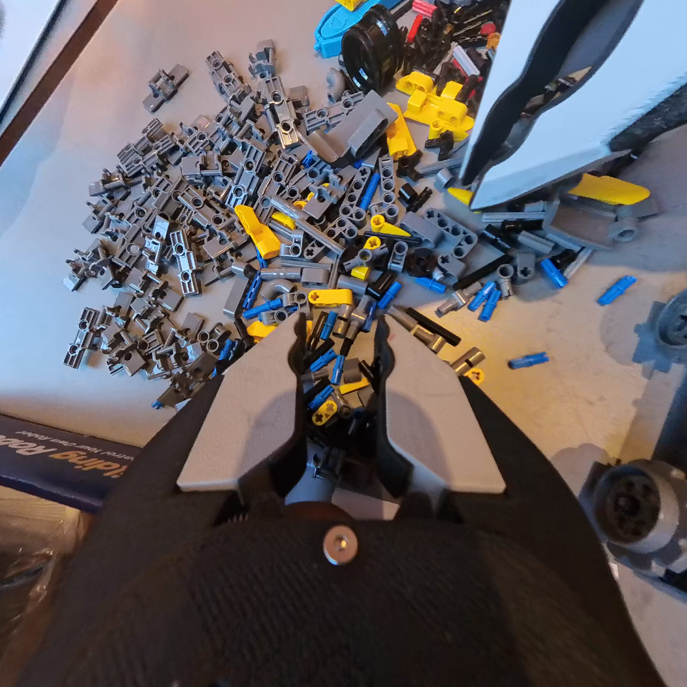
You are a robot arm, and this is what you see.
Question: what is distance of the pale table at pixel (93, 111) to the camera
Reply in plain English.
Answer: About 214 mm from the camera.

Question: How far does the small yellow link at pixel (324, 412) lie from the point of view of this shot? Reply in plain English.
Answer: I'd say 151 mm.

Question: Looking at this photo, what's the depth of the spot at pixel (266, 661)? Reply in plain English.
Answer: Roughly 38 mm.

Question: I want to know how far the dark blue box at pixel (55, 457) is from the camera. Reply in plain English.
Answer: I'd estimate 135 mm.

Question: Can you tell how far the spot at pixel (77, 107) is from the camera? Reply in plain English.
Answer: 217 mm, roughly.

Question: How far is the spot at pixel (673, 381) from where the picture was taken? Reply in plain English.
Answer: Estimated at 130 mm.

Question: Quick one: the spot at pixel (502, 207) or the spot at pixel (289, 48), which is farther out from the camera? Reply in plain English.
Answer: The spot at pixel (289, 48) is farther.

Question: Is the spot at pixel (428, 282) more than 70 mm from where the picture was taken? (Y/N)
Answer: Y

